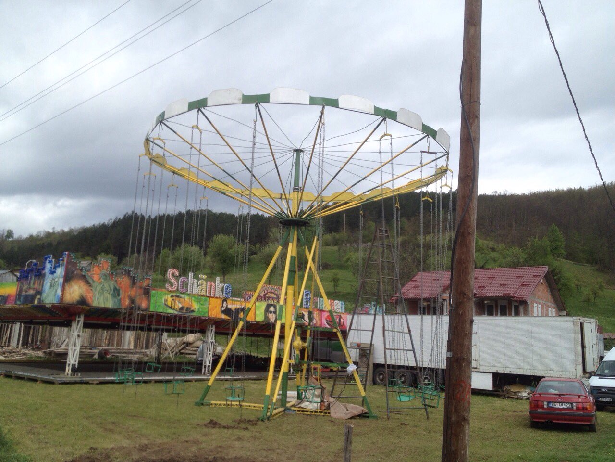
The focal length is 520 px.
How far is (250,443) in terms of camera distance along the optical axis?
36.2 ft

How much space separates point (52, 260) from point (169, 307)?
5494 millimetres

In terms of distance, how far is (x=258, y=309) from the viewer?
28359mm

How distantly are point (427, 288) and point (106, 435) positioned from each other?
2895 cm

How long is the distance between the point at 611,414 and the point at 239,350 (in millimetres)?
33142

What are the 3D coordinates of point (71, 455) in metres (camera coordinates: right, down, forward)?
(-4.17, 3.95, 9.09)

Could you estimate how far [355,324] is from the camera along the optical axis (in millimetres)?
29547

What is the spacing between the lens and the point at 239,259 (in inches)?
854

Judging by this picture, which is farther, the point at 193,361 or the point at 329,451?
the point at 193,361

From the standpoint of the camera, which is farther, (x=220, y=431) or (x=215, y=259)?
(x=215, y=259)

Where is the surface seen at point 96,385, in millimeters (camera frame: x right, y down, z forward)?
(-8333, 6109, 20375)

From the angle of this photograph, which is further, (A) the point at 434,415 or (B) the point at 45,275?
(B) the point at 45,275

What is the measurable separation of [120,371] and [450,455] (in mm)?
17435

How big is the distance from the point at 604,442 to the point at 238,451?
8.15m

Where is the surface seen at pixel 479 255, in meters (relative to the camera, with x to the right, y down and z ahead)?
(23.13, 3.27, 69.38)

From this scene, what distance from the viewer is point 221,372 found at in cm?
2977

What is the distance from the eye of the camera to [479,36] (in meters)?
7.13

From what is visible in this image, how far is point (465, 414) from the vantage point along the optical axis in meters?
6.16

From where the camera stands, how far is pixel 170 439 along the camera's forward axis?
11109mm

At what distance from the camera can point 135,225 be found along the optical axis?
7050 cm

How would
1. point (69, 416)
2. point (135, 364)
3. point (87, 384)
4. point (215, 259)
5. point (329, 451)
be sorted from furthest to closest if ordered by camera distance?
point (215, 259), point (135, 364), point (87, 384), point (69, 416), point (329, 451)

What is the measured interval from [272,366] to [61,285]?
11179 millimetres

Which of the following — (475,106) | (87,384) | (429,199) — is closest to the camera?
(475,106)
